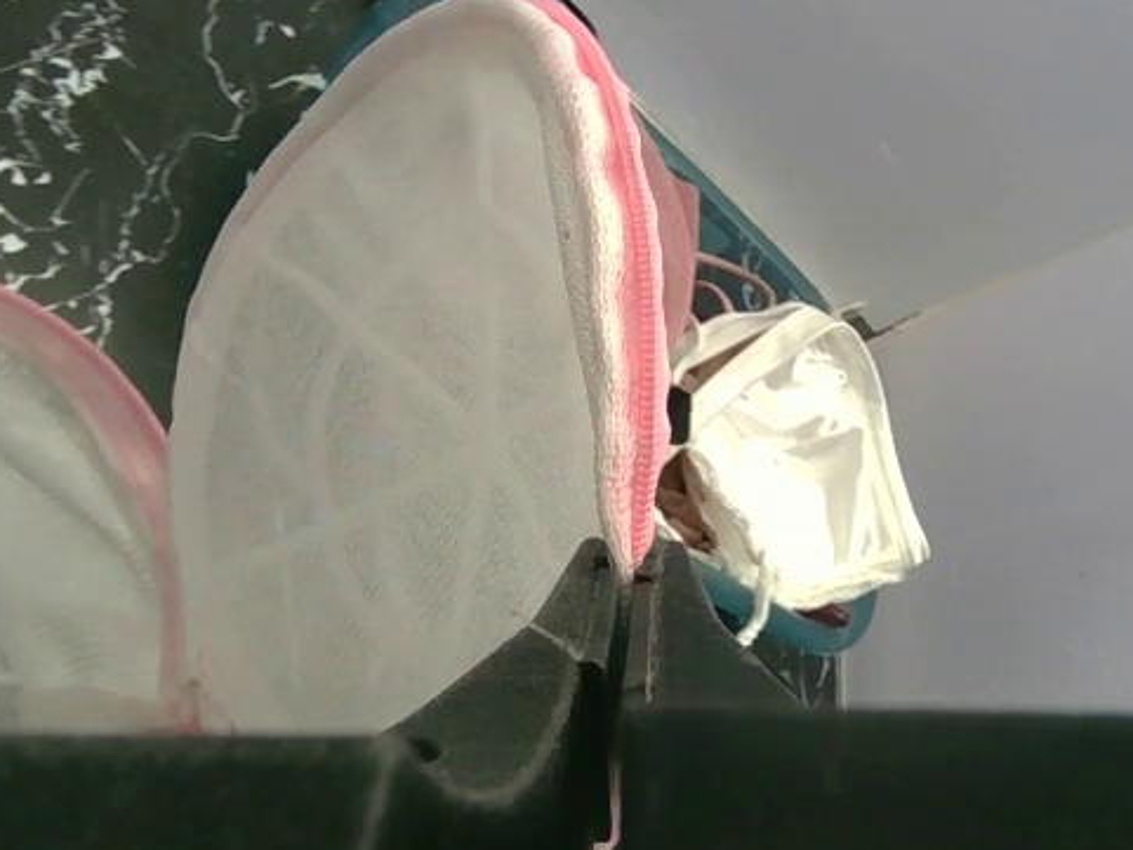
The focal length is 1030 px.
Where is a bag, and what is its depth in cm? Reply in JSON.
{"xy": [811, 519], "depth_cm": 54.2}
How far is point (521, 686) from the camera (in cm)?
8.9
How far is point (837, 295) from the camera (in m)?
0.883
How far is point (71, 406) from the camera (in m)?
0.301
